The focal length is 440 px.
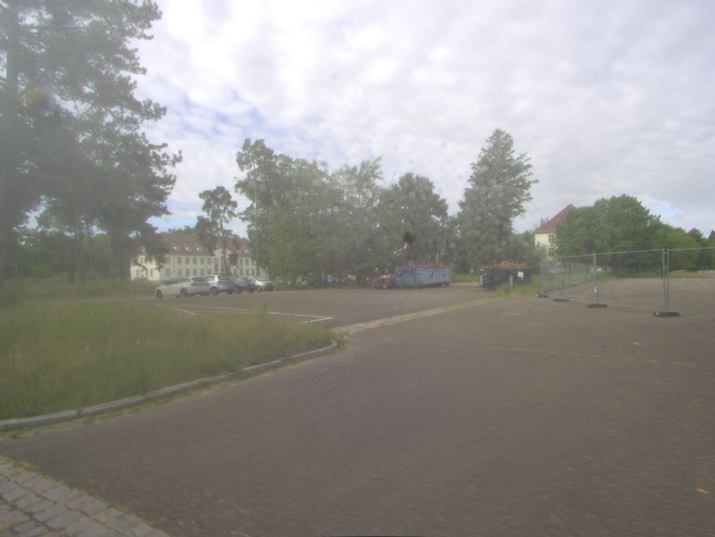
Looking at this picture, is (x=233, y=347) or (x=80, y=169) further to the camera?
(x=80, y=169)

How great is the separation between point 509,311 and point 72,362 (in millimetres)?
13774

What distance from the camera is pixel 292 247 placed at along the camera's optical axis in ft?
118

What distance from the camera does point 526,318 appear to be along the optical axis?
13.7 meters

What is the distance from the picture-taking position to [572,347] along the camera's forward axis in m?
8.57

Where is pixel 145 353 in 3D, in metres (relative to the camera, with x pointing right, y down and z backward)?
(-3.17, 1.22, -6.65)

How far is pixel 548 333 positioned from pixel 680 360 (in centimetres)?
331

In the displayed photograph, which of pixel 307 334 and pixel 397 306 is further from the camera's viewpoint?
pixel 397 306

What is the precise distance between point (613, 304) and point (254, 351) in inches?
637

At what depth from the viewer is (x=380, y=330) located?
38.0ft

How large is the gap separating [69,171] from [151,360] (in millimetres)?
22491

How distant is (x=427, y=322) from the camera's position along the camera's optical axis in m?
13.3

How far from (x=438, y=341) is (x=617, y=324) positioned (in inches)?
226

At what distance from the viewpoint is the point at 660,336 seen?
951 centimetres

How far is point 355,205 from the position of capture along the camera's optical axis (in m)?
34.4

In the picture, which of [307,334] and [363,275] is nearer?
[307,334]

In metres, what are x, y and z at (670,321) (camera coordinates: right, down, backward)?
(8.90, 1.43, -12.11)

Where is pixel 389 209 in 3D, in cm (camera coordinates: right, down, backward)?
(262, -453, -3530)

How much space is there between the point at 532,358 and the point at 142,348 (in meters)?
6.44

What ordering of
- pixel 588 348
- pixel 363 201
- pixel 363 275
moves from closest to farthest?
pixel 588 348 → pixel 363 275 → pixel 363 201

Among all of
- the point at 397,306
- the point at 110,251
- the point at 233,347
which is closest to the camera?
the point at 233,347

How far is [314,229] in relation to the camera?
126 feet

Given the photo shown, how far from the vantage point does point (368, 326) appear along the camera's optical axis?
13.4 metres
